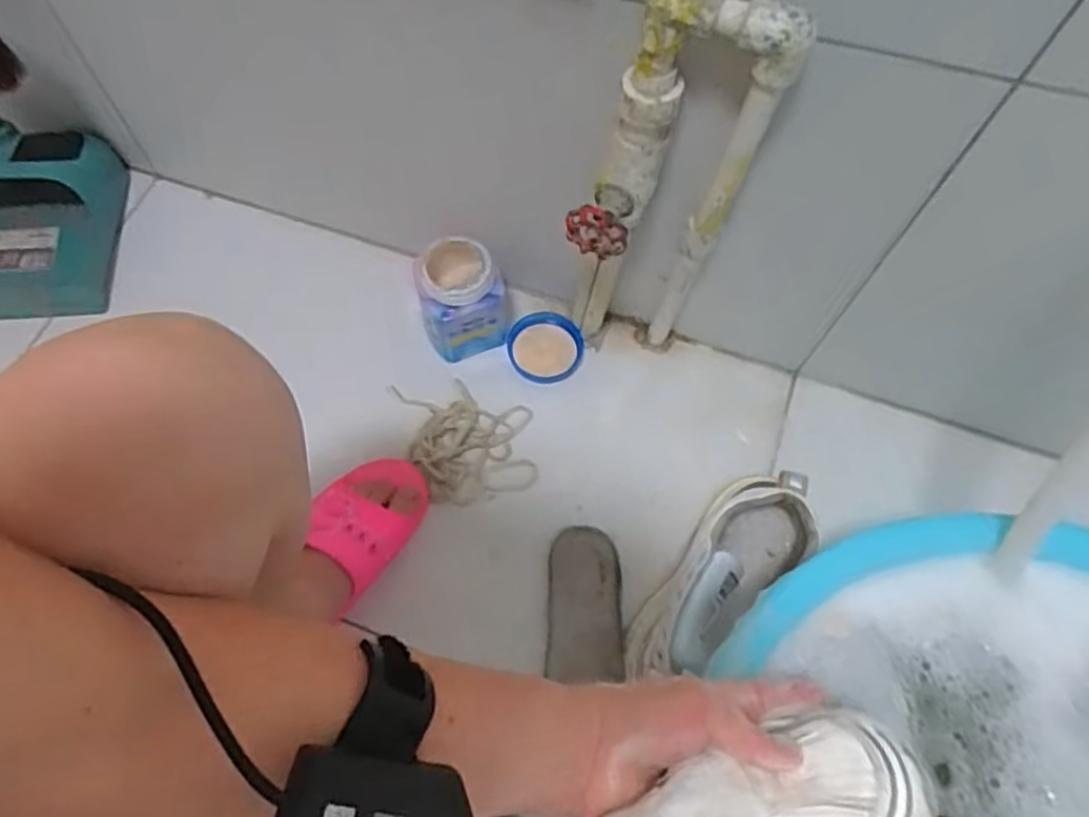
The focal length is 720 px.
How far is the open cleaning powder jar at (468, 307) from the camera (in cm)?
73.7
